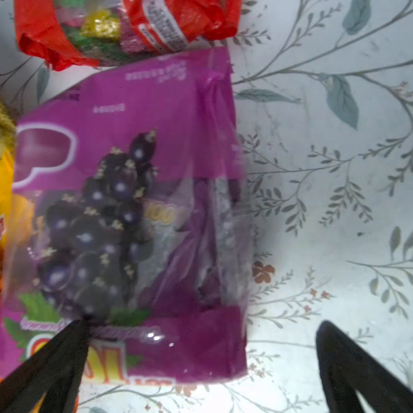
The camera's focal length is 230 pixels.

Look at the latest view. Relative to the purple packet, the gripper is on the right.
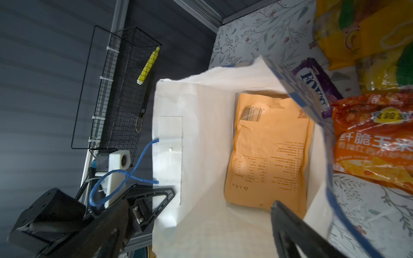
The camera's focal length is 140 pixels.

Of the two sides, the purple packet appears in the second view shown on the right.
